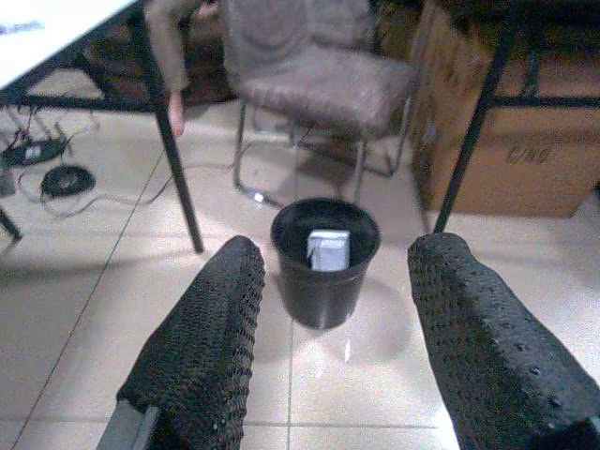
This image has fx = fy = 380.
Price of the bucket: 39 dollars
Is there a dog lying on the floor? No, there is no dog on the floor.
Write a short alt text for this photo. A black bucket with a small white item inside stands on a tiled floor between two dark gripper fingers.
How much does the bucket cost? The bucket costs 39 dollars.
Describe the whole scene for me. Two dark, textured gripper fingers point towards a black bucket on a shiny, light tiled floor, with a small white item in the bucket. Behind it are a chair with metal legs and a large cardboard box on the right. On the left are a white tabletop with dark legs, some cables on the floor, and part of a person's leg and bare foot in the background.
Estimate the distance that separates the point at (320, 407) and the point at (31, 394). Measure in m. Round it. Estimated: 0.66 m.
At what distance from the camera does the white carton at pixel (328, 250) appear? Measure in m. Round it. 1.00 m.
dist the point at (237, 183) to the white carton at pixel (328, 250)? Measure in m. Round it. I'd say 0.51 m.
